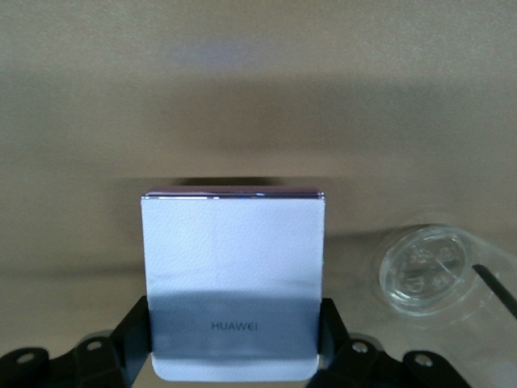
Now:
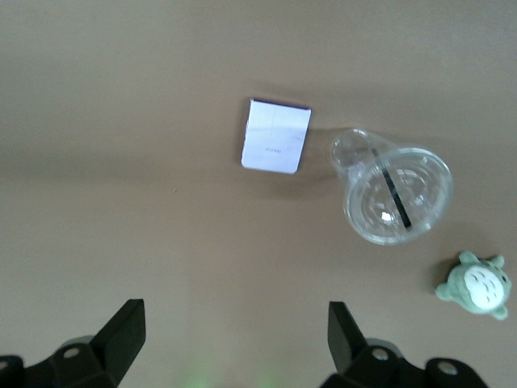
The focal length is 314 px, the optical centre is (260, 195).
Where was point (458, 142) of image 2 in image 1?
out of view
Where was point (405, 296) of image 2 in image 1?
out of view
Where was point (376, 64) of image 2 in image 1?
[485, 82]
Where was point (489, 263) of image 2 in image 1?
out of view
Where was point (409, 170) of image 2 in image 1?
out of view
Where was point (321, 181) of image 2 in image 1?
[360, 329]
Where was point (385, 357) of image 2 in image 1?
on the gripper
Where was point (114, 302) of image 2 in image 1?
out of view
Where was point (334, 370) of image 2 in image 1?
on the gripper
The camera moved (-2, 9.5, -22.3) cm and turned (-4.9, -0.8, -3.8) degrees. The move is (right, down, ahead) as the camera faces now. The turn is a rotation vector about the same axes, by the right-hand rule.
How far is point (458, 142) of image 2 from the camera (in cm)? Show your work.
Same point in image 1: out of view, so can't triangulate
Depth by eye: about 42.2 cm
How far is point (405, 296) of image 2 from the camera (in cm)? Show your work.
Same point in image 1: out of view, so can't triangulate
Depth by eye: about 54.5 cm
